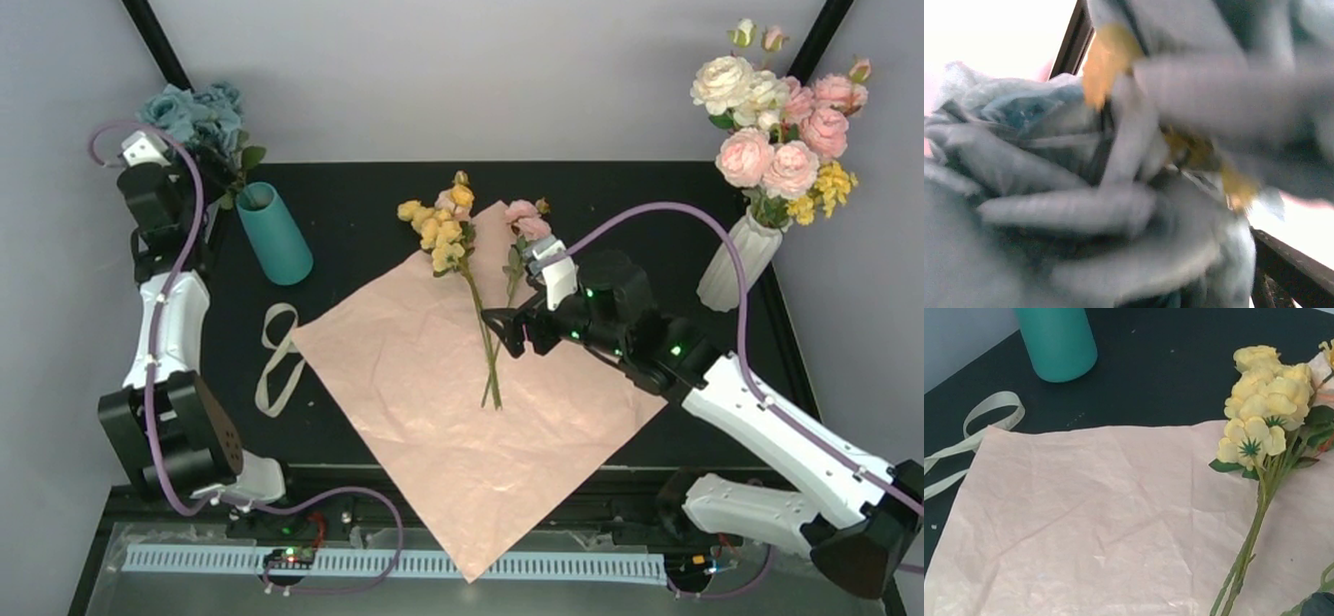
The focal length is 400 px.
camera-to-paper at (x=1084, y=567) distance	40.0 centimetres.
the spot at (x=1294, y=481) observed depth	43.3 centimetres.
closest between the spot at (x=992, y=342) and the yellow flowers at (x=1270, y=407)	The yellow flowers at (x=1270, y=407).
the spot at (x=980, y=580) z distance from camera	39.8 centimetres.
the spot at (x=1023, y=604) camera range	38.2 centimetres.
